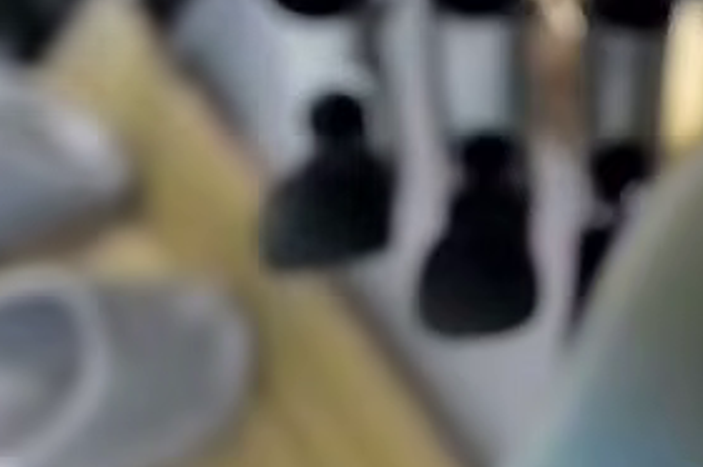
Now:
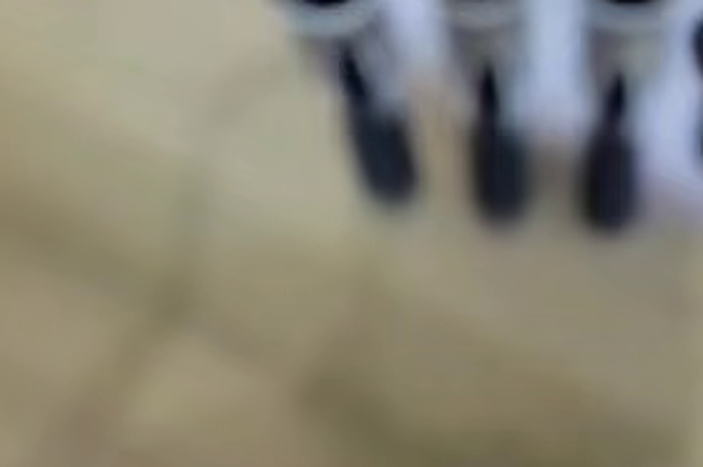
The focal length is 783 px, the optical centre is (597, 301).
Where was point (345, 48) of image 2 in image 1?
on the gripper
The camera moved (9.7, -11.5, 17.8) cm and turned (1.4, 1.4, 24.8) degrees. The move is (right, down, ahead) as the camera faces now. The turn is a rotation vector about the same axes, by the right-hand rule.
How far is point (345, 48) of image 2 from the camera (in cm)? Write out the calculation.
In image 1: it moves with the camera, so can't triangulate
Depth ~ 12.6 cm
